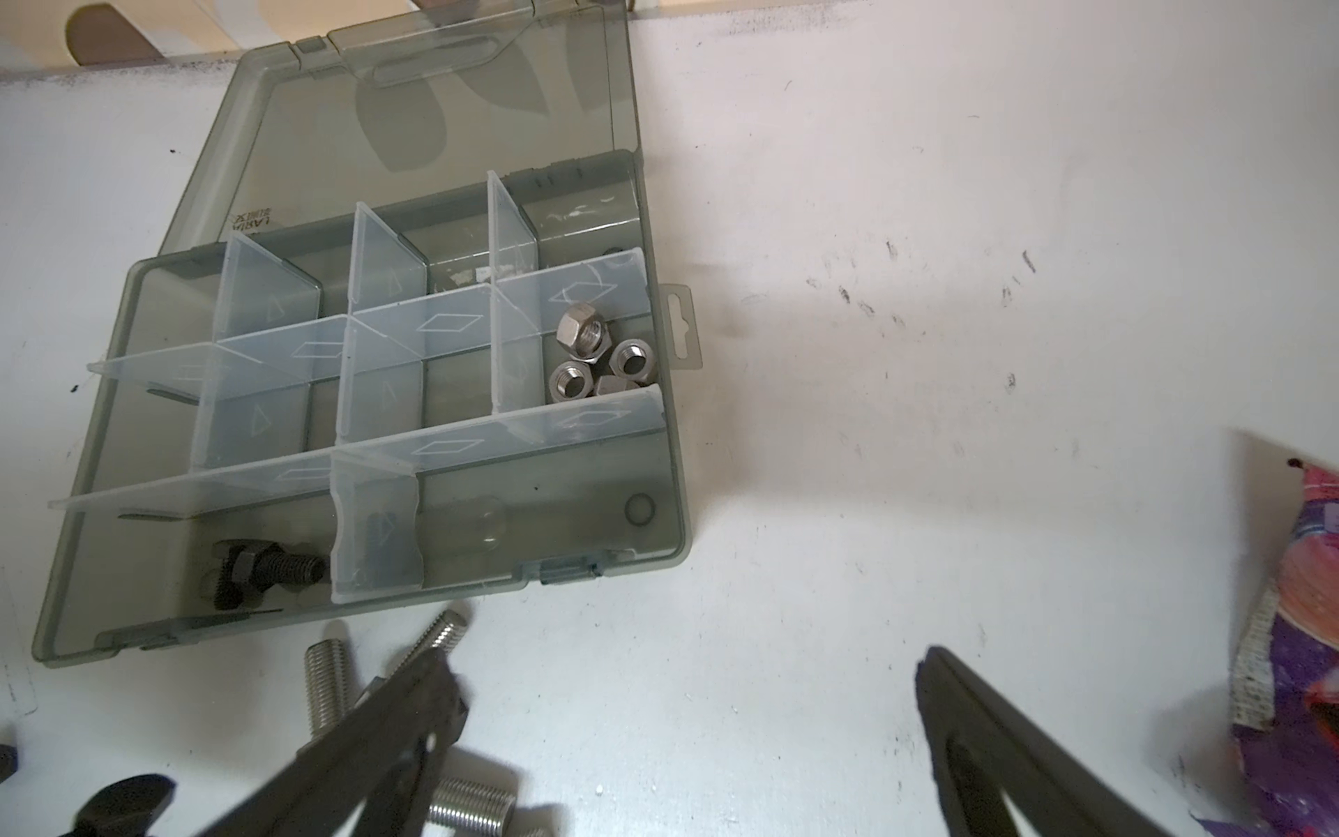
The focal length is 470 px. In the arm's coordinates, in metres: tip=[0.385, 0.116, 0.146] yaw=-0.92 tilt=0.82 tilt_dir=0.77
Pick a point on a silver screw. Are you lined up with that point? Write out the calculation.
Silver screw: at (467, 806)
Spot straight below the gripper: (714, 635)
Offset right in the picture ≈ -0.108 m
Offset up in the picture ≈ -0.066 m
Picture right, in the arm's axes = (cos(yaw), sin(yaw)) = (cos(-0.92), sin(-0.92)) = (0.606, -0.796)
Picture up, in the arm's axes = (-sin(yaw), cos(yaw)) = (0.796, 0.606)
Move = offset right × picture right + offset up × picture up = -0.108 × (0.606, -0.796) + (-0.066) × (0.796, 0.606) = (-0.118, 0.046) m
New position = tip + move = (0.385, 0.116) + (-0.118, 0.046) = (0.267, 0.162) m
Length of the move = √((-0.118)² + 0.046²) = 0.127 m
Lined up (within 0.02 m)? 0.127 ≥ 0.02, so no
